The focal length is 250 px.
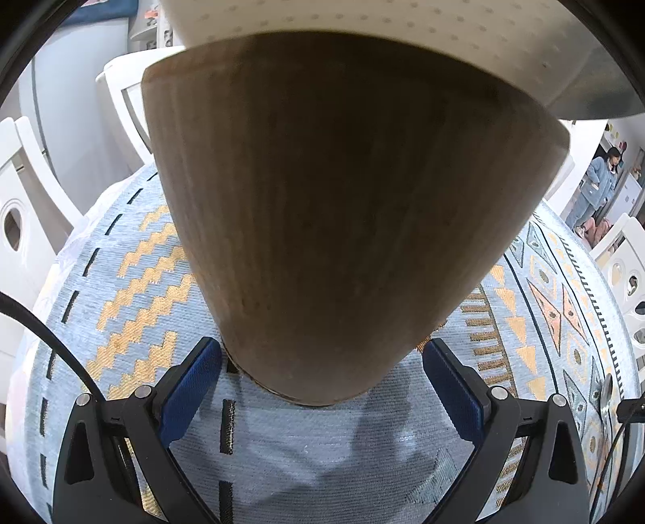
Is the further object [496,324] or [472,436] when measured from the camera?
[496,324]

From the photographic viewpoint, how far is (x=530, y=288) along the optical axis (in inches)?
5.89

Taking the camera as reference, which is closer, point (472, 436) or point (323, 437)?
point (472, 436)

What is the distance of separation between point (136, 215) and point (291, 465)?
180 mm

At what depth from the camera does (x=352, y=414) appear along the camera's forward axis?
0.088 metres

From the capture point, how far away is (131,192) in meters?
0.154

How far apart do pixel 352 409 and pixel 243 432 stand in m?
0.045

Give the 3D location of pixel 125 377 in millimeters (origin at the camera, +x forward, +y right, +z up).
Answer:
(78, -90, -49)

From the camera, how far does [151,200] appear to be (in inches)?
5.90

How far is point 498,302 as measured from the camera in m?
0.136

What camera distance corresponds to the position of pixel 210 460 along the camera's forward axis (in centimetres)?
6.4

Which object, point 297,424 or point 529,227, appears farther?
point 529,227

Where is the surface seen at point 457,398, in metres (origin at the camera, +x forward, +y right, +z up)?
(0.071, 0.048, -0.047)

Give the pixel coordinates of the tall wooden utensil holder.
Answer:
(343, 222)

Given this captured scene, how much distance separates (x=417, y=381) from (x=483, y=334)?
0.055 m

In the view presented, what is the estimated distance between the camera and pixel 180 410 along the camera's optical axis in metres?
0.061

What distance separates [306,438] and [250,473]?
0.088 feet

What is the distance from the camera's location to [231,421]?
7.7 cm
